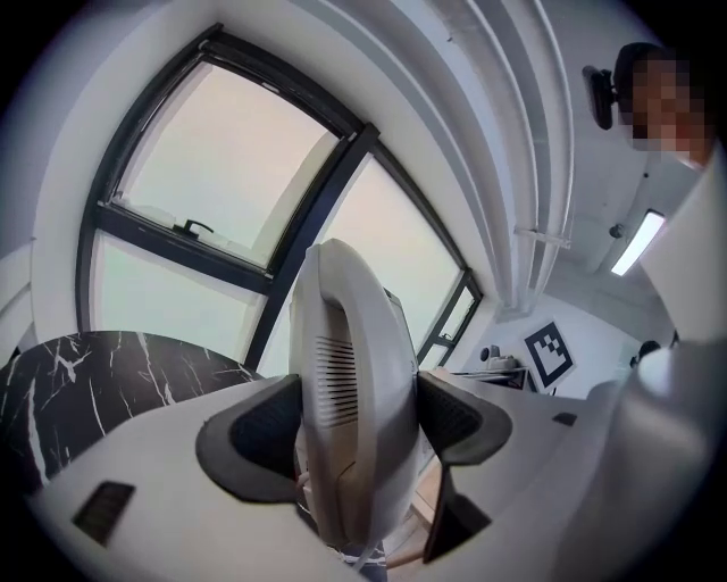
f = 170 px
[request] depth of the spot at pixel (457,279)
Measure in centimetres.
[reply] 169.5 cm
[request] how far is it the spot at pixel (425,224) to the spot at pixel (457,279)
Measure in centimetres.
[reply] 84.2 cm
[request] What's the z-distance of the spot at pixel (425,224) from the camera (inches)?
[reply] 46.2 in
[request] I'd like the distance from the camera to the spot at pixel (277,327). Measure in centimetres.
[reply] 85.0 cm
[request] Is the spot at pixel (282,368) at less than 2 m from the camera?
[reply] yes
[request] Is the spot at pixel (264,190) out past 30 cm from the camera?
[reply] yes
